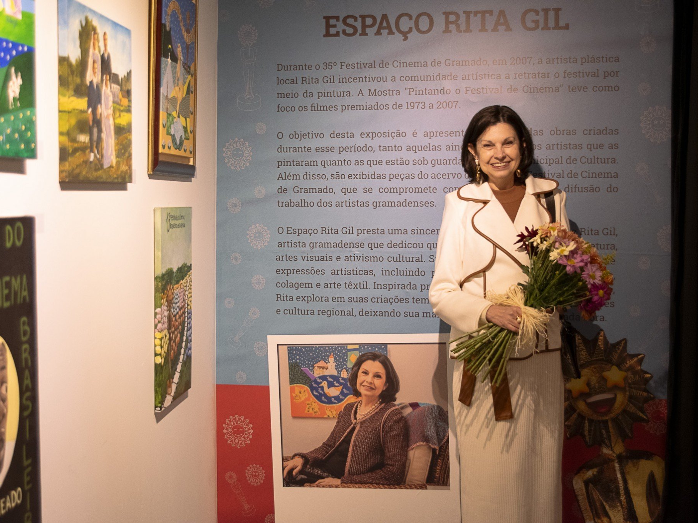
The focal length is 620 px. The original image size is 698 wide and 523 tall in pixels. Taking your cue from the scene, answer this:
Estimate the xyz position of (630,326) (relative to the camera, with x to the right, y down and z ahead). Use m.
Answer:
(1.32, 0.30, 2.91)

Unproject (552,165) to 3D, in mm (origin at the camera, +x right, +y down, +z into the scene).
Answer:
(954, -452, 2918)

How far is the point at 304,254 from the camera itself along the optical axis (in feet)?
10.1

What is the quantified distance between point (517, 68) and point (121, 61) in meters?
1.81

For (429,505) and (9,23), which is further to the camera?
(429,505)

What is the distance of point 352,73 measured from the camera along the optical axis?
9.84 ft

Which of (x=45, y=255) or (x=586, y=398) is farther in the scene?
(x=586, y=398)

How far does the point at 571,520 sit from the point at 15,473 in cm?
252

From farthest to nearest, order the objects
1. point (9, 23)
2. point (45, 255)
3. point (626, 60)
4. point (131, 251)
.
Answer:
point (626, 60)
point (131, 251)
point (45, 255)
point (9, 23)

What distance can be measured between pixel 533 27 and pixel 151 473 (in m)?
2.53

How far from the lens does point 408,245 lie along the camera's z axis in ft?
9.90

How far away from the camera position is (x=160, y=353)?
2331 mm

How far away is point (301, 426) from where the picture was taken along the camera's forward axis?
3.06 metres

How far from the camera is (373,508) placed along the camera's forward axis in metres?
3.04

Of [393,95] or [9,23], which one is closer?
[9,23]

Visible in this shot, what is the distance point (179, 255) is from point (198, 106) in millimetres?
730

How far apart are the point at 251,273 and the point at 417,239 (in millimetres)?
837

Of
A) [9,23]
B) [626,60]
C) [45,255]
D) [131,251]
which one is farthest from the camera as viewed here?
[626,60]

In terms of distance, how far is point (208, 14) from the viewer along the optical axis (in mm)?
2923

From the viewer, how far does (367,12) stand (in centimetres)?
298

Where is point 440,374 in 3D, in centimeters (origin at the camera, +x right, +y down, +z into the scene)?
(44, 54, 299)

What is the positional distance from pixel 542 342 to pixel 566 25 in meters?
1.50

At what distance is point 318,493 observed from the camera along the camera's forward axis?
305cm
